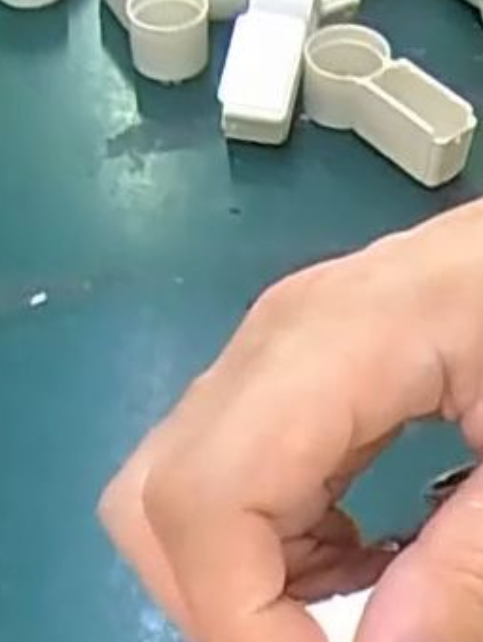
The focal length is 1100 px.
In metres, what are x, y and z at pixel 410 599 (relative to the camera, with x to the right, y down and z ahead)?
(0.028, 0.046, 0.177)

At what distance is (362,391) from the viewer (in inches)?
6.95

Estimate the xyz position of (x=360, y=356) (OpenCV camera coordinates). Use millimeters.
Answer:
(19, 6, 177)

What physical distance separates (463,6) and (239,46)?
0.142 metres

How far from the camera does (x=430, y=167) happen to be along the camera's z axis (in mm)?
514

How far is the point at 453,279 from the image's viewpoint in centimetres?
18.4

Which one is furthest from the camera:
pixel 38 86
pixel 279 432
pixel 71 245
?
pixel 38 86

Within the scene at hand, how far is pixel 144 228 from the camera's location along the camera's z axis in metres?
0.503

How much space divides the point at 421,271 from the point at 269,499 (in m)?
0.047

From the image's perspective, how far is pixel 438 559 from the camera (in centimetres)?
18.0

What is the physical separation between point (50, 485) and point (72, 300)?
0.096 meters

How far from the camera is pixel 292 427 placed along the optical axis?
0.567 feet

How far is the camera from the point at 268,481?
170 millimetres

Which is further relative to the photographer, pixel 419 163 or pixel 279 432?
pixel 419 163

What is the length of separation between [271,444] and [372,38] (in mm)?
408

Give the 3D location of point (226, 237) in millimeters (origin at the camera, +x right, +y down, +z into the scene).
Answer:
(-7, -37, 498)

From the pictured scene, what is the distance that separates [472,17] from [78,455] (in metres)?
0.332

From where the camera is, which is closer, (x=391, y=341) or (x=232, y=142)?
(x=391, y=341)

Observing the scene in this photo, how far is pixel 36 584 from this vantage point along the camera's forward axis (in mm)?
379

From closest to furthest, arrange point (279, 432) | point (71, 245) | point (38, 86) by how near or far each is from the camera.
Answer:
point (279, 432)
point (71, 245)
point (38, 86)

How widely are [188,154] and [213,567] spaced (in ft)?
1.267

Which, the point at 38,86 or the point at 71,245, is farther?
the point at 38,86

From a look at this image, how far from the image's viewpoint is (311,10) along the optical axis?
54.7 cm
